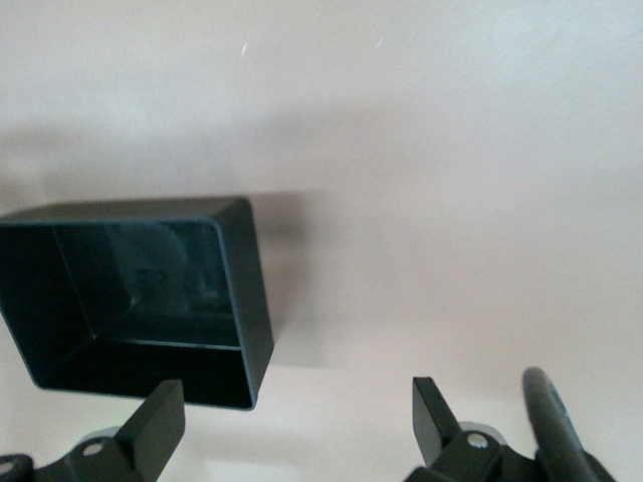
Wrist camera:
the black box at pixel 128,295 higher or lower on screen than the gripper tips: higher
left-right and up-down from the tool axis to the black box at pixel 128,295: 25 cm left / 5 cm down
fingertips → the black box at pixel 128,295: 43 cm
